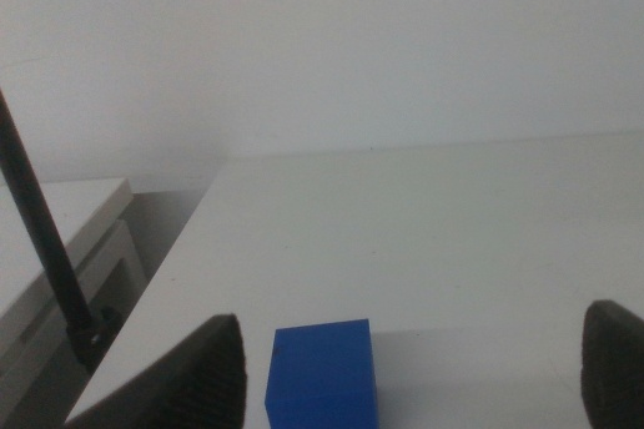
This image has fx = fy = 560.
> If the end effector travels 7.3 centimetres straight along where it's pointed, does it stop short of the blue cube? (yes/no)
yes
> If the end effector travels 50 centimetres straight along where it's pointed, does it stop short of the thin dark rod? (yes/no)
no
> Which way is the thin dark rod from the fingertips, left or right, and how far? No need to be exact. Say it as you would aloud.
twenty-eight centimetres to the left
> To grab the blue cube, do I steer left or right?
left
